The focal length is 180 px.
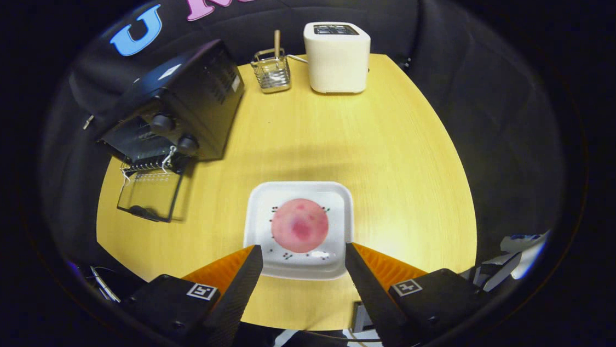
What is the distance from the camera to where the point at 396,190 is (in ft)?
0.837

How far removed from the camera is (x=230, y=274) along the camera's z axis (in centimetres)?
9.0

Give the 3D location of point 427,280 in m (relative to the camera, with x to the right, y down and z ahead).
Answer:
(0.064, 0.064, 0.062)

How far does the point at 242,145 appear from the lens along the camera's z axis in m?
0.325

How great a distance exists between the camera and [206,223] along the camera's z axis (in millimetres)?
268

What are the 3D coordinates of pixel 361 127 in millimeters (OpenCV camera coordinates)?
(99, -97, 311)

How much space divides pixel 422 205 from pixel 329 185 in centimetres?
15.7

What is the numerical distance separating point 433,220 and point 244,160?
346mm

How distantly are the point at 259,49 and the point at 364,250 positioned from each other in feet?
2.503

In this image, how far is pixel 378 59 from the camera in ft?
1.488

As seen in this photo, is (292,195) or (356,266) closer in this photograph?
(356,266)

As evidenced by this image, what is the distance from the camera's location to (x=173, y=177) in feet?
1.011

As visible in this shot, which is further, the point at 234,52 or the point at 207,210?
the point at 234,52

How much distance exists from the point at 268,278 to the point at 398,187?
9.97 inches

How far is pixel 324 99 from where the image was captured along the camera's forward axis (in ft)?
1.174

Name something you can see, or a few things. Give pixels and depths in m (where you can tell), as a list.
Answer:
- yellow wooden bench [398, 162]: 0.272 m
- wire basket [271, 71]
- white boxy appliance [337, 57]: 0.262 m
- white square plate [262, 211]: 0.265 m

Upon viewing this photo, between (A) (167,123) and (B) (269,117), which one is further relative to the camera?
(B) (269,117)

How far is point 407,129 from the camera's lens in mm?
299
